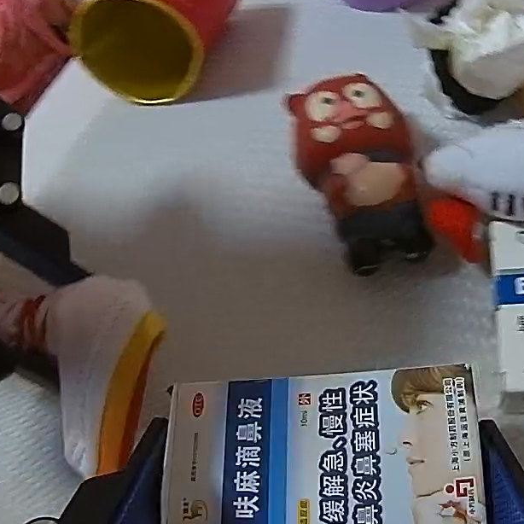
Does the red paper cup located at [144, 36] have to move left or right to be centred horizontally in the picture?
Answer: right
To place the red cartoon figurine located at [352, 143] at the red paper cup located at [144, 36], which direction across the image would it travel, left or right?
Answer: left
Which is it in the photo: is the red paper cup located at [144, 36] up or down from the red cartoon figurine located at [352, 143]?
Answer: up
Camera-relative depth: does the red paper cup located at [144, 36] move closer or farther to get to the red cartoon figurine located at [352, 143]?
Answer: closer
If the fingers spread to 2.4 in, is the red cartoon figurine located at [352, 143] too wide for them?
Answer: no
